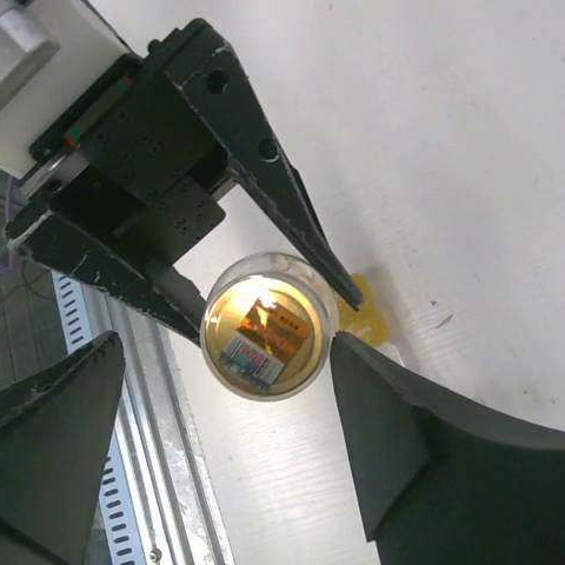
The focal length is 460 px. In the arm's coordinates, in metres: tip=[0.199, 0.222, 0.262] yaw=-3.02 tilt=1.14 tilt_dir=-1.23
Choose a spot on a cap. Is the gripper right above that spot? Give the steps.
Cap: pixel (266, 325)
Spot straight below the gripper: (228, 339)
Gap right in the image ≈ 0.015 m
Gap up in the image ≈ 0.003 m
Image right, in the arm's axes = (cos(yaw), sin(yaw)) = (cos(-3.02), sin(-3.02)) = (-0.993, -0.121)
Image up, in the arm's axes = (-sin(yaw), cos(yaw)) = (0.121, -0.993)
Move = gap right × image right + gap up × image up = 0.015 × (-0.993, -0.121) + 0.003 × (0.121, -0.993) = (-0.015, -0.005) m
Target = tip + move = (0.199, 0.222) + (-0.015, -0.005) = (0.184, 0.217) m
Length of the move = √((-0.015)² + (-0.005)²) = 0.016 m
Lined up (within 0.02 m)? 0.016 < 0.02, so yes
